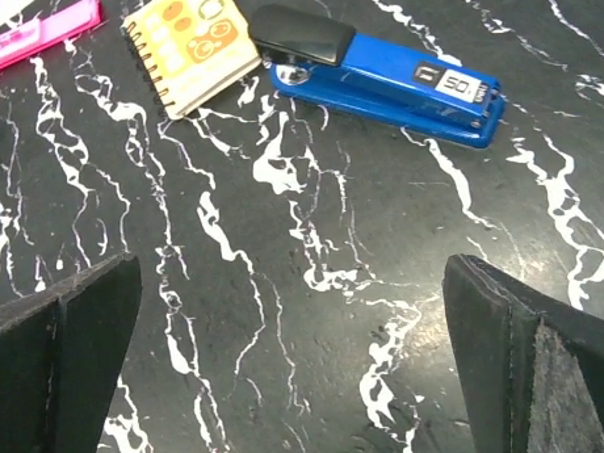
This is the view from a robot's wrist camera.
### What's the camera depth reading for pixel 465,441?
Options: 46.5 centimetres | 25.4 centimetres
25.4 centimetres

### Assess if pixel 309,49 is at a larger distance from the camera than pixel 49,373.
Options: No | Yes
Yes

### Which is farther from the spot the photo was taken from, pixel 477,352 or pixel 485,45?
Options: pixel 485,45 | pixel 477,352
pixel 485,45

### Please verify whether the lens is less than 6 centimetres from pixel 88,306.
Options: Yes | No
No

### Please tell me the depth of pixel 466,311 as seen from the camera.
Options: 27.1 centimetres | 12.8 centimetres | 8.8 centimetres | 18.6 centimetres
12.8 centimetres

